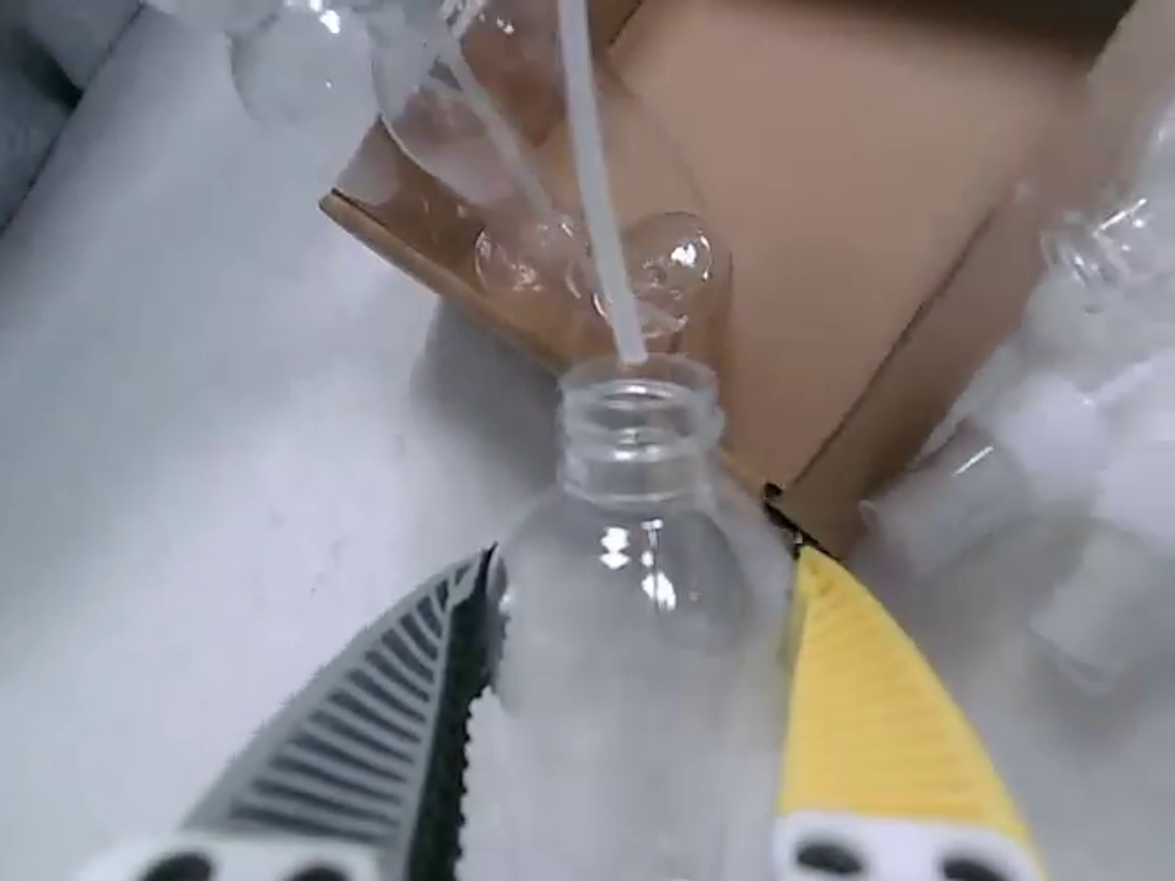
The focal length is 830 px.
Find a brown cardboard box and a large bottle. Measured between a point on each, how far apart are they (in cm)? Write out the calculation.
Brown cardboard box: pixel (858, 142), depth ≈ 21.9 cm
Large bottle: pixel (643, 683), depth ≈ 11.5 cm
Gap across the image ≈ 12.9 cm
Depth gap = 21.9 − 11.5 = 10.4 cm
Straight-line distance = √(gap across the image² + depth gap²) = √(12.9² + 10.4²) = 16.6 cm
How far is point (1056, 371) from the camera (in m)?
0.16
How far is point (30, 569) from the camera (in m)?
0.36
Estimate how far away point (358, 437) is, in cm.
27.3
